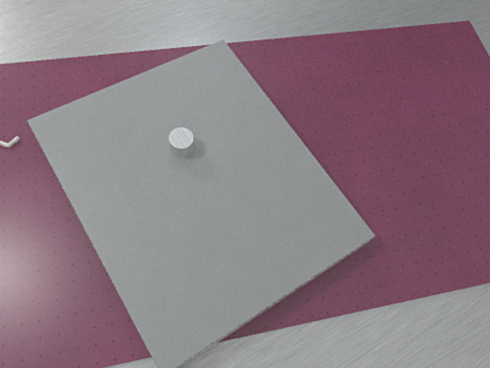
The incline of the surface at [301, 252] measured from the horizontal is 0 degrees.
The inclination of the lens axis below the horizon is 64 degrees.
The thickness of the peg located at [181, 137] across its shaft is 1.7 cm.
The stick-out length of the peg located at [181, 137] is 1.3 cm.
